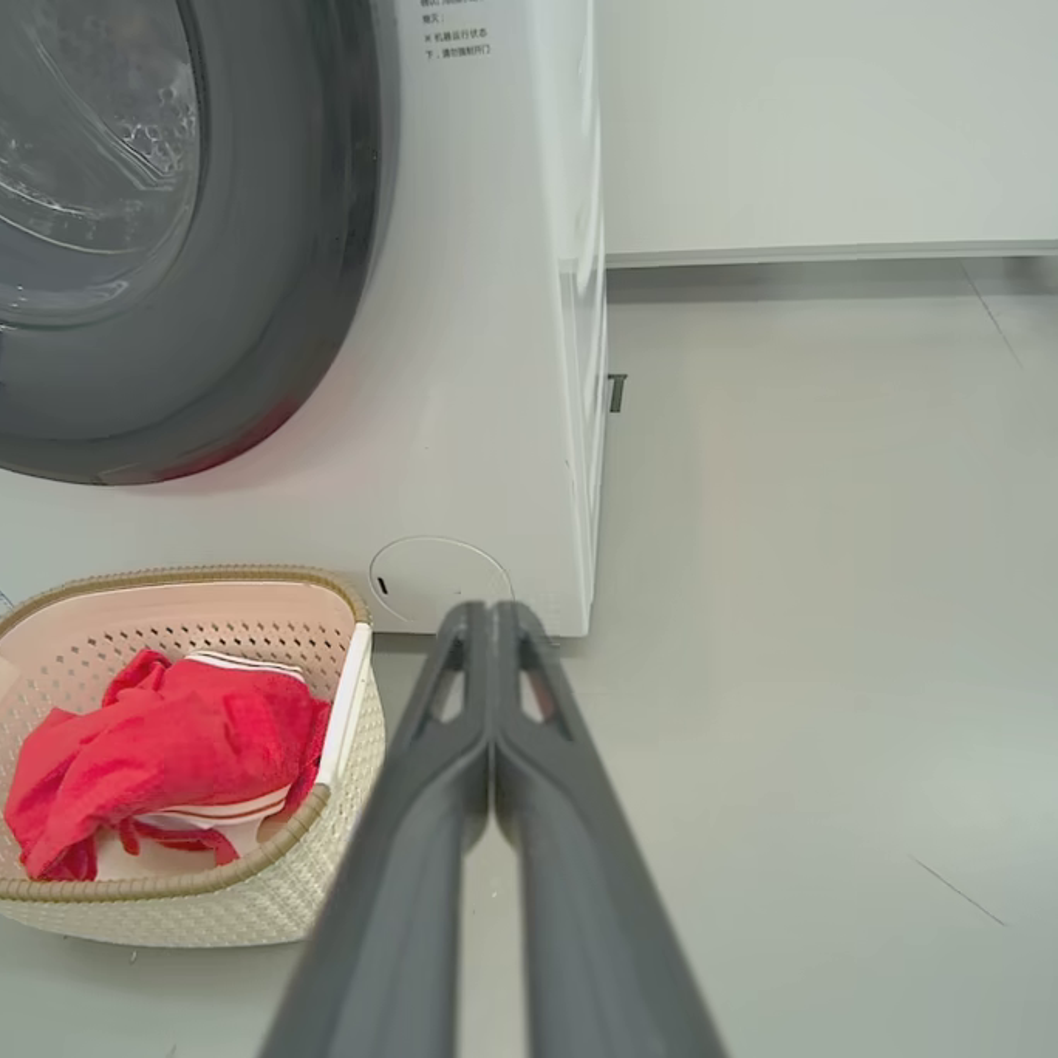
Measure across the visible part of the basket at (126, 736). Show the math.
Physical span ≈ 23.4 cm
Edge pixels: (126, 576), (126, 942)
Span in the image = 942 - 576 = 366 px
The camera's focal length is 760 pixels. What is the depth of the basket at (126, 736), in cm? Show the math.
Distance = focal length * physical span / span in the image = 760 * 23.4 / 366 = 48.6 cm
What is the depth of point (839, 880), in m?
0.449
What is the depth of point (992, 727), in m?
0.506
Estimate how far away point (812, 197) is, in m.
0.850
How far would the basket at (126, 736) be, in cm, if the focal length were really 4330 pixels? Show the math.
Distance = focal length * physical span / span in the image = 4330 * 23.4 / 366 = 276.8 cm
